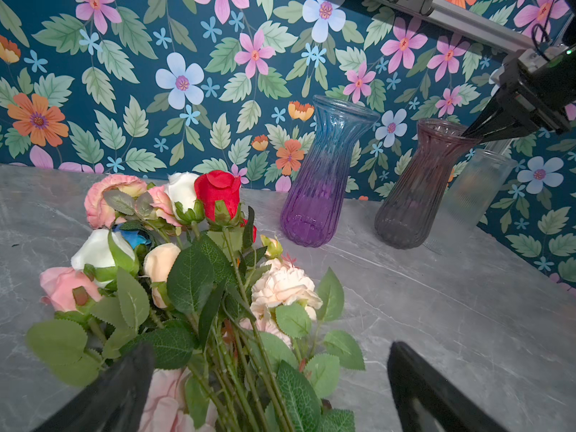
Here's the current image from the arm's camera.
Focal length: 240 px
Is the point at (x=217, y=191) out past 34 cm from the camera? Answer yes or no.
no
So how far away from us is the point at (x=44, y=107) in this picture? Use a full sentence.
Looking through the camera, the point at (x=44, y=107) is about 40.9 cm away.
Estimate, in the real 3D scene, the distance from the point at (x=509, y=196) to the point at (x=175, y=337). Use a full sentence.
Going straight from the point at (x=509, y=196) to the point at (x=175, y=337) covers 89.5 cm.
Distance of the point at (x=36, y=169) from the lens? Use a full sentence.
As far as I can tell, the point at (x=36, y=169) is 41.0 cm from the camera.
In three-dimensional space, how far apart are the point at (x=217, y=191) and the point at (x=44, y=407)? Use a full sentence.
Measured in 3D, the distance from the point at (x=217, y=191) to the point at (x=44, y=407) is 21.9 cm.
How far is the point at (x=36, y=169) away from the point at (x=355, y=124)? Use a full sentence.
The segment joining the point at (x=36, y=169) and the point at (x=355, y=124) has a length of 55.7 cm.
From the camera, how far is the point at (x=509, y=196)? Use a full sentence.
The distance between the lens and the point at (x=509, y=196) is 71.7 cm.
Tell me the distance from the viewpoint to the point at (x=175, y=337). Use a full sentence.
The z-distance from the camera to the point at (x=175, y=337) is 18.5 cm.
